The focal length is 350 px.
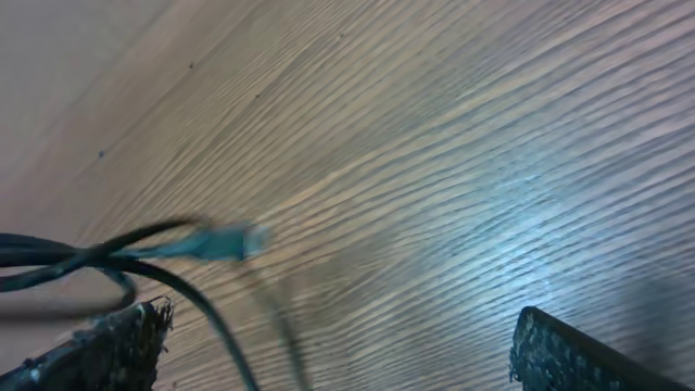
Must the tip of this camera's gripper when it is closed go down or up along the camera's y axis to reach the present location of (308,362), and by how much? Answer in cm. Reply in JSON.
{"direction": "down", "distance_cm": 6.7}

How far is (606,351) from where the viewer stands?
0.222 ft

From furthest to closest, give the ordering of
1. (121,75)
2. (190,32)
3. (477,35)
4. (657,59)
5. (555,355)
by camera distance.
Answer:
(121,75)
(190,32)
(477,35)
(657,59)
(555,355)

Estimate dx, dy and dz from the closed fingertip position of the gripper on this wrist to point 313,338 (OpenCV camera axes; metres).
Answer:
(-0.019, 0.054, 0.120)

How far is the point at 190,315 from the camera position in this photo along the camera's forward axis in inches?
10.97

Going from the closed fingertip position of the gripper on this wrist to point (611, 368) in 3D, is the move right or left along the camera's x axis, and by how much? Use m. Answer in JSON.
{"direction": "right", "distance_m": 0.048}

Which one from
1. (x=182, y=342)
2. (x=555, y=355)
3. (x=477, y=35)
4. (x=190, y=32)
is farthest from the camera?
(x=190, y=32)

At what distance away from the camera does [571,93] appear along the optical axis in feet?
0.577

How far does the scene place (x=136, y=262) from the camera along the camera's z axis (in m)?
0.341

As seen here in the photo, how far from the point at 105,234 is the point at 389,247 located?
0.346 meters

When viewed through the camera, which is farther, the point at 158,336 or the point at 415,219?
the point at 415,219

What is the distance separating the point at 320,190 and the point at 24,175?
63.8cm

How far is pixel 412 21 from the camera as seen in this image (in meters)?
0.243

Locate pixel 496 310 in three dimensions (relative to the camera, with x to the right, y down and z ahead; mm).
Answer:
(73, 55, 167)

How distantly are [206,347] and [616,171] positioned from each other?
27.6 cm

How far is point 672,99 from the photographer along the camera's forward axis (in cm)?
15.4

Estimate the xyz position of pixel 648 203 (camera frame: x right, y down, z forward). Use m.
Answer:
(0.129, 0.004, 0.148)

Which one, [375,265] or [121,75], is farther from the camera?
[121,75]

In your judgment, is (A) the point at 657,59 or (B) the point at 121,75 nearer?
(A) the point at 657,59

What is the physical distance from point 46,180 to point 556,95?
671mm

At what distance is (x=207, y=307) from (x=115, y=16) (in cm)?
44.1

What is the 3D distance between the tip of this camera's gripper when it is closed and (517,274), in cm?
10.9

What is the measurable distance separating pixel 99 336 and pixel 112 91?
530 millimetres

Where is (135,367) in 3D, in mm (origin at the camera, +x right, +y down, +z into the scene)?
(-50, 41, 83)

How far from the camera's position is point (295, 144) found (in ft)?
0.882

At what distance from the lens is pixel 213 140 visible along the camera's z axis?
0.329 meters

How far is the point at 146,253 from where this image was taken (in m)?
0.336
